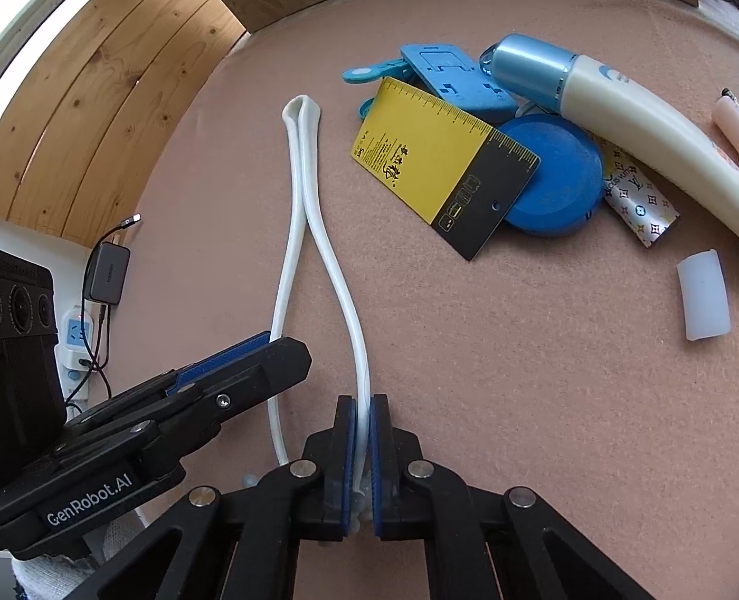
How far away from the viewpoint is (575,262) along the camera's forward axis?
0.103m

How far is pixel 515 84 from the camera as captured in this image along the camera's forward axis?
0.092 metres

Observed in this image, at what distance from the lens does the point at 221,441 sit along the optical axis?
6.42 inches

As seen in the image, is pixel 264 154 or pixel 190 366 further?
pixel 264 154

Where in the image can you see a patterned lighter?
[634,207]

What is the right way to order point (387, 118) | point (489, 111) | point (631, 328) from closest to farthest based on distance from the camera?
point (631, 328) < point (489, 111) < point (387, 118)

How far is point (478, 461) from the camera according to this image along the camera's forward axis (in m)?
0.103

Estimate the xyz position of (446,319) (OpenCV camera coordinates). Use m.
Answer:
(0.029, 0.007, 0.122)

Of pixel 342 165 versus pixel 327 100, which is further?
pixel 327 100

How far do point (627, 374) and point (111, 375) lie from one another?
418 millimetres

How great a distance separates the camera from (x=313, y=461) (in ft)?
0.265

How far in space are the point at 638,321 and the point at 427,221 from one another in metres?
0.094

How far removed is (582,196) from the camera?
0.090 metres

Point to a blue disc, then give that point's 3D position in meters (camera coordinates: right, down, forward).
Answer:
[556, 181], at (0.065, -0.043, 0.096)

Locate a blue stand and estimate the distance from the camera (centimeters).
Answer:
[454, 80], 12.7 centimeters

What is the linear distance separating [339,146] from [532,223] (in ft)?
0.386

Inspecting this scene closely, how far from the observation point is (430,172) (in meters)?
0.129

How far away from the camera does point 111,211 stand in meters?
0.298

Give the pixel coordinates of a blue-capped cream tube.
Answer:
(640, 117)

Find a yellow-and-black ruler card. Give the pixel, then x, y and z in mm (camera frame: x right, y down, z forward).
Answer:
(439, 160), at (29, -58, 125)

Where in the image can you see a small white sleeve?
(702, 297)

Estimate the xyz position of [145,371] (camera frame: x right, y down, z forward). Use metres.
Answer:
(-0.189, 0.058, 0.224)
